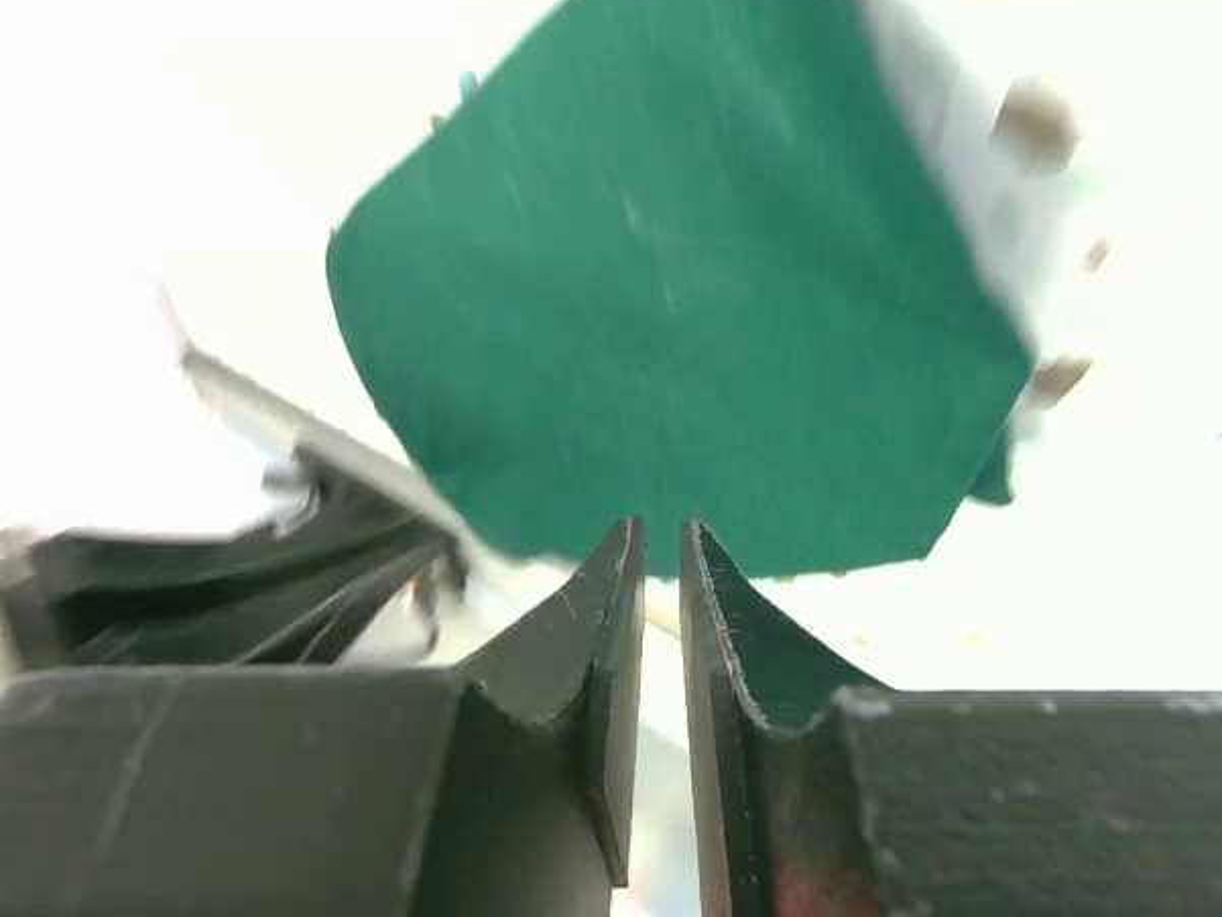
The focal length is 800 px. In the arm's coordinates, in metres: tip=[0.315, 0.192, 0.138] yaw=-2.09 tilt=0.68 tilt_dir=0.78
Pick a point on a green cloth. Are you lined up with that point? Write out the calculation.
Green cloth: pixel (735, 308)
Spot straight below the gripper: (946, 270)
Error right in the image: about -0.058 m
Error up in the image: about -0.024 m
Image right, in the arm's axes = (cos(yaw), sin(yaw)) = (cos(-2.09), sin(-2.09)) = (-0.496, -0.868)
Image up, in the arm's axes = (-sin(yaw), cos(yaw)) = (0.868, -0.496)
Move = error right * image right + error up * image up = -0.058 * (-0.496, -0.868) + (-0.024) * (0.868, -0.496) = (0.008, 0.062) m
New position = tip + move = (0.315, 0.192) + (0.008, 0.062) = (0.323, 0.254) m
Distance to move = sqrt(0.008^2 + 0.062^2) = 0.063 m
Lined up (within 0.02 m)? 0.063 >= 0.02, so no
